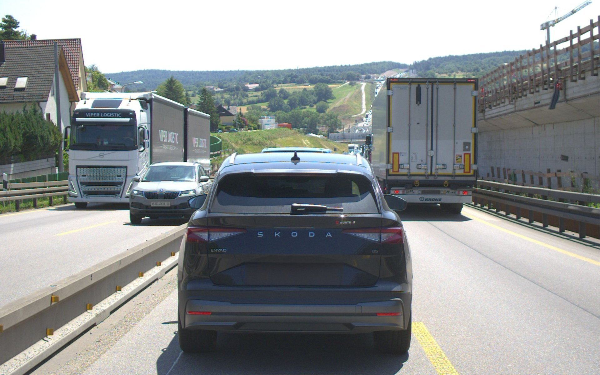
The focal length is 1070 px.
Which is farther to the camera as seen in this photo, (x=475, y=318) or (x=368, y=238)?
(x=475, y=318)

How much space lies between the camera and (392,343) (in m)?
7.69

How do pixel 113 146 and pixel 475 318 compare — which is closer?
pixel 475 318

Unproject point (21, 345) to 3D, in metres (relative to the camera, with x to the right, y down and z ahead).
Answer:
(-1.97, 1.15, 7.63)

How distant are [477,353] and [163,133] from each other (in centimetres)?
3106

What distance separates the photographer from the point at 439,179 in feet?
98.8

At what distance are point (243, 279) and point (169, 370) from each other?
921 millimetres

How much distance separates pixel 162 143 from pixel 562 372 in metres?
30.2

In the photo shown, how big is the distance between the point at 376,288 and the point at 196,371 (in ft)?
4.91

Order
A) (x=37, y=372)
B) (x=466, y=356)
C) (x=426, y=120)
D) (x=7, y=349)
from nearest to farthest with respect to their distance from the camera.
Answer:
(x=7, y=349) → (x=37, y=372) → (x=466, y=356) → (x=426, y=120)

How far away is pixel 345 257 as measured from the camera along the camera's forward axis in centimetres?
746

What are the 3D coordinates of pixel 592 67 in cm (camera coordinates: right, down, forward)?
(942, -369, 3430)

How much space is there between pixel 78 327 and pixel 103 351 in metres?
0.51

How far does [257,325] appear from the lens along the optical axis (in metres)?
7.36

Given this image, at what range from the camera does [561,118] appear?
43.2 m

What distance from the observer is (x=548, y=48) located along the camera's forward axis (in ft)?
134

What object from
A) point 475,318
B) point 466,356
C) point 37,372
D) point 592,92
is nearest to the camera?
point 37,372

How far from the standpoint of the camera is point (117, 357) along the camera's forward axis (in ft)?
27.8

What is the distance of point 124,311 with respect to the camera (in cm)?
1114

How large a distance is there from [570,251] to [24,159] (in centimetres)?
5325

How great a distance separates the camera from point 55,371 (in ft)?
25.9

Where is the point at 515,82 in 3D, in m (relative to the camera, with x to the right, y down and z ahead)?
(9.91, -4.61, 48.86)

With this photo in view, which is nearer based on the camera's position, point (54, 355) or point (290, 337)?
point (290, 337)
